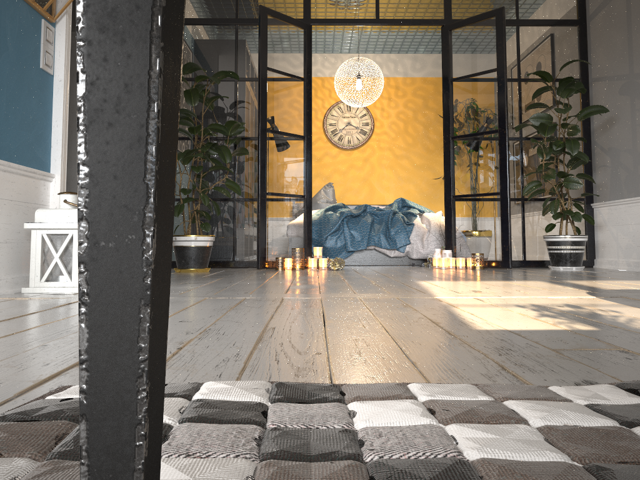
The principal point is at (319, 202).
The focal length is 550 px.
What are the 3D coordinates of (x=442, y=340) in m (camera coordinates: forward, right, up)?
(1.29, 0.28, -0.32)

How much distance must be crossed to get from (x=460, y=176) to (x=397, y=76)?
3.29 m

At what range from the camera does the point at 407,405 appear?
0.69 m

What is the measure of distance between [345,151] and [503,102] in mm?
3315

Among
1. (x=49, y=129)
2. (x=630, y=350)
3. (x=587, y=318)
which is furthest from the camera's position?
(x=49, y=129)

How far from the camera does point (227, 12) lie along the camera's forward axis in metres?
5.31

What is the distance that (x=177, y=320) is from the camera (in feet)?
5.30

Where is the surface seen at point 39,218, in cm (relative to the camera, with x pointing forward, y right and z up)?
(258, -131, -8)

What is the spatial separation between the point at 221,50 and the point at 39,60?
261cm

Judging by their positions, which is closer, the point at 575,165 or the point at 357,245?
the point at 575,165

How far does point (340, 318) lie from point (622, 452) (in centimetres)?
116

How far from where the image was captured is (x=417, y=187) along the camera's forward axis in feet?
25.9

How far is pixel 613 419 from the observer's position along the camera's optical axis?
64 centimetres

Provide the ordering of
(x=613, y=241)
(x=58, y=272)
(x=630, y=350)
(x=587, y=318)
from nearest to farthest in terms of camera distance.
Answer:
(x=630, y=350) < (x=587, y=318) < (x=58, y=272) < (x=613, y=241)

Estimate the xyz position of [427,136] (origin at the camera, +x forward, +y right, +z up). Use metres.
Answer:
(7.94, 1.55, 0.94)

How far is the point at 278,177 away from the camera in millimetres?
4903

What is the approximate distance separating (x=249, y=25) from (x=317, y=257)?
2333mm

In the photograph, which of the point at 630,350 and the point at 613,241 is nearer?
the point at 630,350

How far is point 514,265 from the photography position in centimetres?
515

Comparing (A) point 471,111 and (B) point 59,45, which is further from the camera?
(A) point 471,111

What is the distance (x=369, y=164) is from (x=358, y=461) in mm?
7449

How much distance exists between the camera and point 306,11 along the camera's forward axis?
5313 mm

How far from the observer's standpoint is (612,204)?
4.85m
